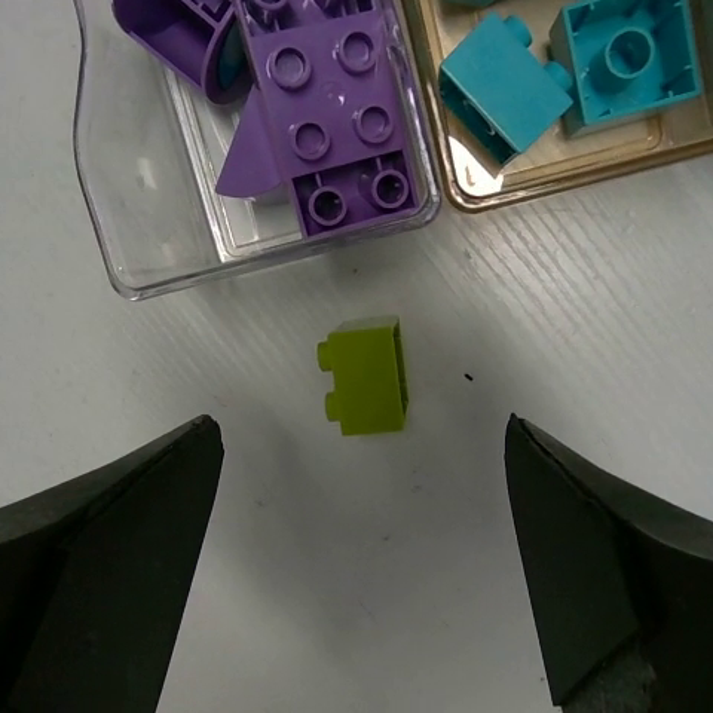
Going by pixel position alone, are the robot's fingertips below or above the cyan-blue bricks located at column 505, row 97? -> below
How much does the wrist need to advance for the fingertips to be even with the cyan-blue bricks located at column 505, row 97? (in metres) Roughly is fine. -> 0.07
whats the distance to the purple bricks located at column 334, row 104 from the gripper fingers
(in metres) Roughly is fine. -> 0.08
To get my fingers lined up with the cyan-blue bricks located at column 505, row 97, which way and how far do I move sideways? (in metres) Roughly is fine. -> right: 0.04
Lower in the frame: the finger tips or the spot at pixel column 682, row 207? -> the finger tips
